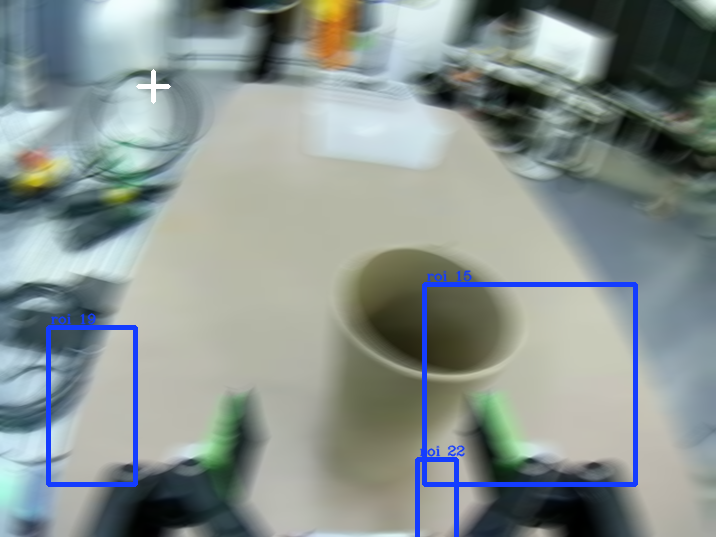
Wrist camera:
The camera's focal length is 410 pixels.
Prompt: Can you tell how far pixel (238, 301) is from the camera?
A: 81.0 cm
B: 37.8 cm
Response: B

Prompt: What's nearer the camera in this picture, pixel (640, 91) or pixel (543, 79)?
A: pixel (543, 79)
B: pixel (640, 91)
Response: A

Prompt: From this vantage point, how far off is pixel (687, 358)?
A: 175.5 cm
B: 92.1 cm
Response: A

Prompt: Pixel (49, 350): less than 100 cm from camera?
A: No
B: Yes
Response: B

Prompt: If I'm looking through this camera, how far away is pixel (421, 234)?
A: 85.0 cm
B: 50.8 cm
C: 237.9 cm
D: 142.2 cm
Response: B

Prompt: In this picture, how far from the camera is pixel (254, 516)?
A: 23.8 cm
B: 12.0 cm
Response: A

